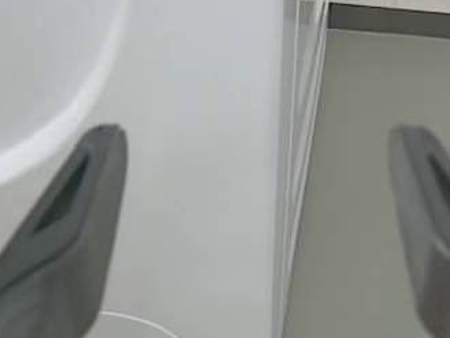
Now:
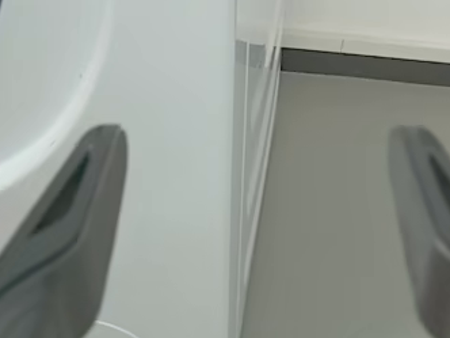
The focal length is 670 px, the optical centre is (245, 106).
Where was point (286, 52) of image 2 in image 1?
[335, 7]
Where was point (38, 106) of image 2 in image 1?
[51, 83]
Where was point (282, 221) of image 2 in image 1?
[329, 195]
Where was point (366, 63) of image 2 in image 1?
[421, 19]
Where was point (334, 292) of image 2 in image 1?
[385, 275]
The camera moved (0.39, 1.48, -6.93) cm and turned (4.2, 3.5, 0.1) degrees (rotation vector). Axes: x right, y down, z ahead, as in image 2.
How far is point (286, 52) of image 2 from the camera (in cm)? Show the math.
In image 1: (335, 7)
Lens distortion: small
Without the rotation = (335, 7) rotated by (-4.2, -3.5, -0.1) degrees = (293, 57)
Parallax in x = 293 − 286 = 7 px, too small to triangulate
Depth ≈ 106.6 cm
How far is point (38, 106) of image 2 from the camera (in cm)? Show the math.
In image 1: (51, 83)
Lens distortion: small
Without the rotation = (51, 83) rotated by (-4.2, -3.5, -0.1) degrees = (6, 133)
Parallax in x = 6 − 38 = -32 px
Pixels from centre = 6 − 245 = -239 px
Depth = (focal length × move right − pixels from centre × move ahead) ÷ parallax = (670 × 0.39 − (-239) × (-6.93)) ÷ (-32) = (261.3 − 1656.27) ÷ (-32) = -1394.97 ÷ (-32) = 43.6 cm
